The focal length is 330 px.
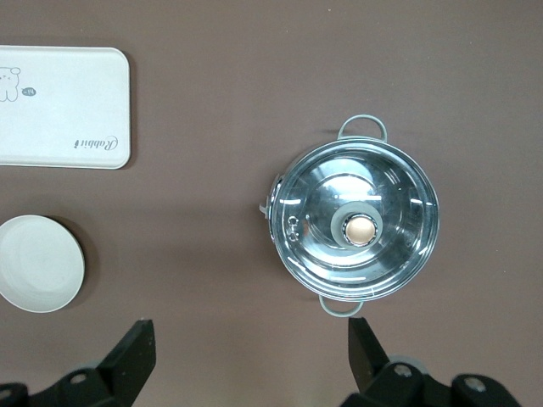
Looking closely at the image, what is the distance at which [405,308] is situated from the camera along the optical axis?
624 mm

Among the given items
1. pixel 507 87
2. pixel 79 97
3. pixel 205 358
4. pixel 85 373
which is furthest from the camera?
pixel 205 358

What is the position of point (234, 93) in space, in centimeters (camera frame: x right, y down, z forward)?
(-7.1, -20.2, 59.7)

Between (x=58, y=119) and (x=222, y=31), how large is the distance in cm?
35.5

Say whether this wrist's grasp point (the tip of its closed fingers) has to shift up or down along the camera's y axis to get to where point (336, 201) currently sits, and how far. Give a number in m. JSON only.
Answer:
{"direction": "up", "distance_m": 0.066}

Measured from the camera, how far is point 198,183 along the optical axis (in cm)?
62.3

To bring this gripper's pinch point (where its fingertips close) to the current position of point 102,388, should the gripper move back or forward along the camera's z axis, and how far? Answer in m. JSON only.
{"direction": "back", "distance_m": 0.065}

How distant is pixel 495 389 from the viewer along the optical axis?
0.303ft

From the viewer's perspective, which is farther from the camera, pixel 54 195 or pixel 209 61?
pixel 54 195

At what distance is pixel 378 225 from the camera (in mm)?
432

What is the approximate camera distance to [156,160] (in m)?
0.623

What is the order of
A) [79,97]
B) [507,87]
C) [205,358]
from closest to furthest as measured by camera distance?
[507,87] < [79,97] < [205,358]

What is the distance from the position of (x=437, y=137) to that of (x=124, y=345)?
0.601m

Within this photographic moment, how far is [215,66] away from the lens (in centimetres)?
59.3

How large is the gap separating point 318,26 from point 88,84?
17.14 inches

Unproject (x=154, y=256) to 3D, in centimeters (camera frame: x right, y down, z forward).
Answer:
(-23.4, 10.2, 64.7)

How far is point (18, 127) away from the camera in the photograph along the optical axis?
62.9 centimetres

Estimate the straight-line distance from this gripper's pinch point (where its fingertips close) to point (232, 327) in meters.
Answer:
0.529

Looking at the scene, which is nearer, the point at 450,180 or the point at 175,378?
the point at 450,180

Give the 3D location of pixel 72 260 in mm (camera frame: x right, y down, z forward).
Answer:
(-403, 112, 653)

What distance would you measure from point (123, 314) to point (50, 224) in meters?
0.229

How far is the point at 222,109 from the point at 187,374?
0.537 metres

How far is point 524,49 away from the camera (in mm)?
554

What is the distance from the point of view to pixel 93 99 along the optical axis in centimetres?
61.2

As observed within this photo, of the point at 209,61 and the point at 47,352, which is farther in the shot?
the point at 47,352

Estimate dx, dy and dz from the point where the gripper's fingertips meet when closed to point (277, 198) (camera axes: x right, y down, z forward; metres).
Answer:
(0.017, -0.069, 0.329)

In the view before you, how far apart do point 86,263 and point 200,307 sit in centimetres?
24.9
